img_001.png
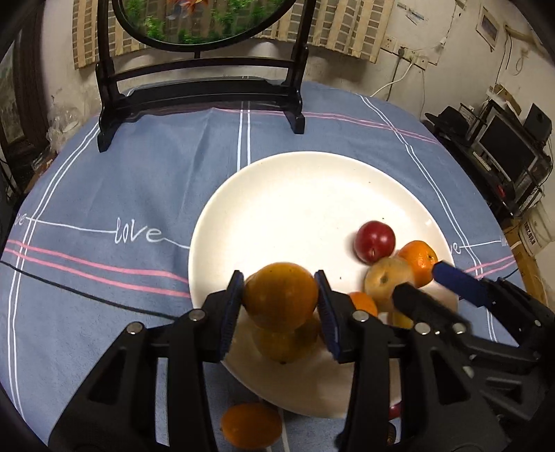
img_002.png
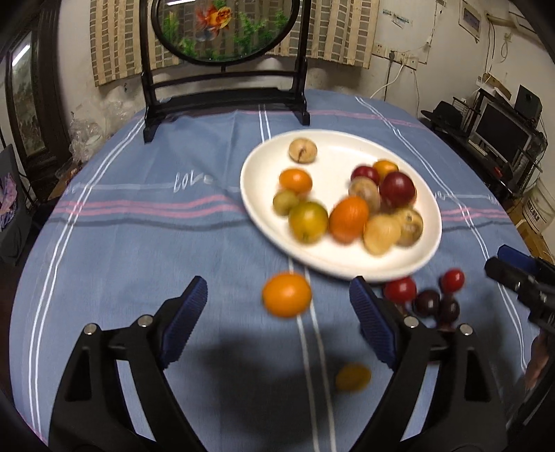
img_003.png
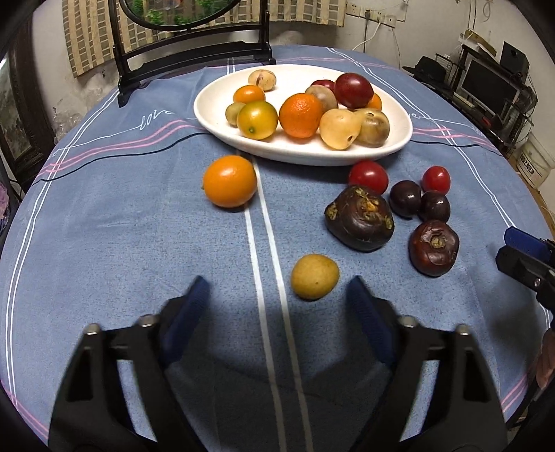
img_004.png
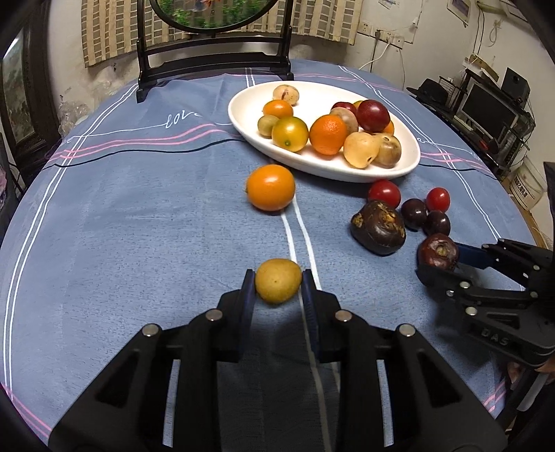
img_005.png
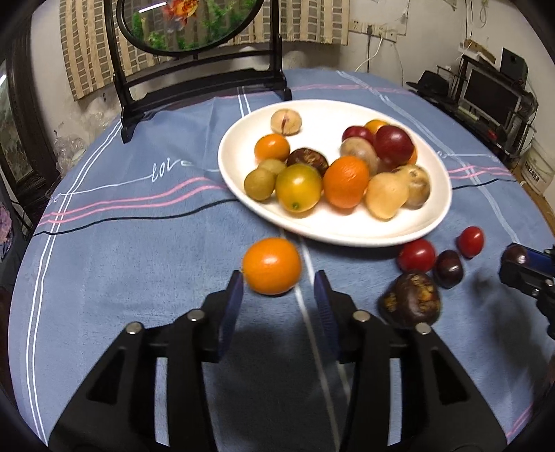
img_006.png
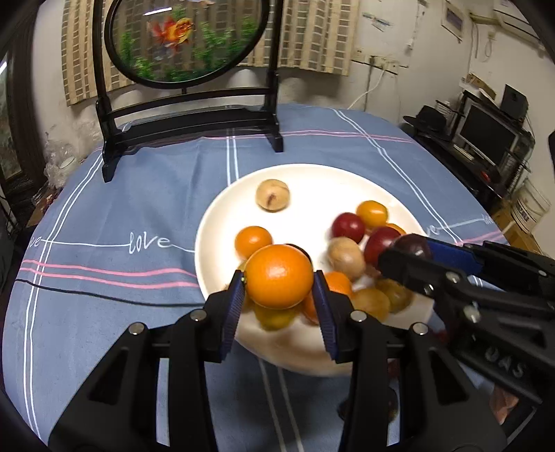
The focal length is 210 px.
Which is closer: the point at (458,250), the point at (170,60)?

The point at (458,250)

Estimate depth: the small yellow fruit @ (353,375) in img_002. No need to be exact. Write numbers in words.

One hundred fifteen millimetres

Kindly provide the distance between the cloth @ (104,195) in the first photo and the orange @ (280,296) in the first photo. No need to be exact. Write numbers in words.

Two hundred forty-two millimetres

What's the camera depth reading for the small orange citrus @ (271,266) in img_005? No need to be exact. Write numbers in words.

One hundred twenty-one millimetres

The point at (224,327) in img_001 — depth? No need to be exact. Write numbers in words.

Seventy-four millimetres

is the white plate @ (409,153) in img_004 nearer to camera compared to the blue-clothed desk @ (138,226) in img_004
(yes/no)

No

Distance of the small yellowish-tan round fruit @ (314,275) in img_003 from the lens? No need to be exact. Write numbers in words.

One hundred six millimetres

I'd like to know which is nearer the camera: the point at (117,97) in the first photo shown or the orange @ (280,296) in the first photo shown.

The orange @ (280,296) in the first photo shown

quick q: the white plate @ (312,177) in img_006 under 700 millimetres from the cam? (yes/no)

Yes

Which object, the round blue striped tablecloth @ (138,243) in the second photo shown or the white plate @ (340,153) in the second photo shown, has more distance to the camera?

The white plate

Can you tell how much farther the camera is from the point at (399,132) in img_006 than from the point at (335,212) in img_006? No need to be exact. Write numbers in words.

Two hundred forty-four millimetres

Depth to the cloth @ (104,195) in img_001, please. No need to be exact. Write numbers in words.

One hundred ninety-four millimetres

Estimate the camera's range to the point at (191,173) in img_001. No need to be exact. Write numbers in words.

Two hundred twenty-seven millimetres

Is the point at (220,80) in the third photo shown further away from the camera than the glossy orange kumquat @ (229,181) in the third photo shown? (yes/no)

Yes

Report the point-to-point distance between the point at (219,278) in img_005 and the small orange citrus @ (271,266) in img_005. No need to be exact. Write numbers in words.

Fifty millimetres

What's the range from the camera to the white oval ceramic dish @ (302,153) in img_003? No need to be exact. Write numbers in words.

One hundred forty-four millimetres

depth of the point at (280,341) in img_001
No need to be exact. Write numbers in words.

One hundred eleven millimetres

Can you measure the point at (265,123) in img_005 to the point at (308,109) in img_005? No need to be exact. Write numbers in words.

Seventy-five millimetres

